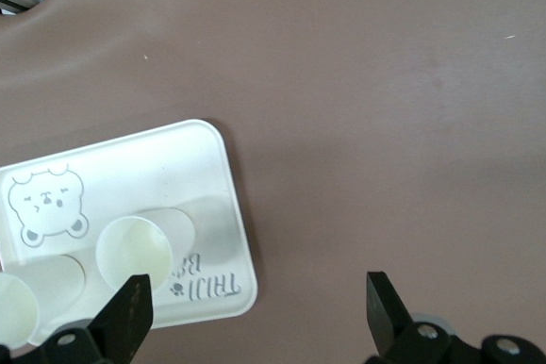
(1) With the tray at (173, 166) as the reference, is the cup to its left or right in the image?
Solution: left
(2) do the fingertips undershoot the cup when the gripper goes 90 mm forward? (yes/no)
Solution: Yes
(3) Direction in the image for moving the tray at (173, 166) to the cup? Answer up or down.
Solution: down
